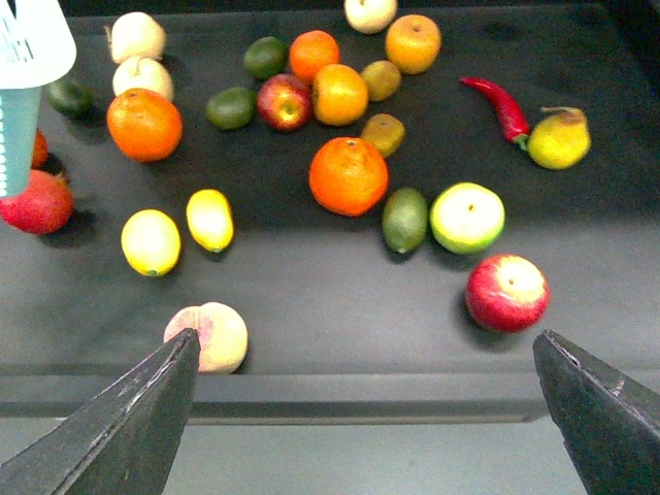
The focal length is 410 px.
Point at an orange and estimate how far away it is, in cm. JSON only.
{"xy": [144, 124], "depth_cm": 53.5}
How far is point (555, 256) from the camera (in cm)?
50.1
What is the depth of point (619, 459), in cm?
7.5
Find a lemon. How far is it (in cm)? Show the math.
Position in the image: (151, 241)
Edge pixels: (151, 208), (151, 276)
Apparent size = 276 - 208 = 68 px
Actual size ≈ 8.4 cm
Distance from the camera = focal length × actual size / apparent size = 410 × 8.4 / 68 = 50.6 cm
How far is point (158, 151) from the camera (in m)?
0.562
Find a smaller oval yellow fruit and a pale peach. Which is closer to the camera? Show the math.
Smaller oval yellow fruit: pixel (209, 218), depth ≈ 50.1 cm
Pale peach: pixel (207, 336), depth ≈ 41.1 cm
Compare the depths: 41.1 < 50.1
Closer: pale peach
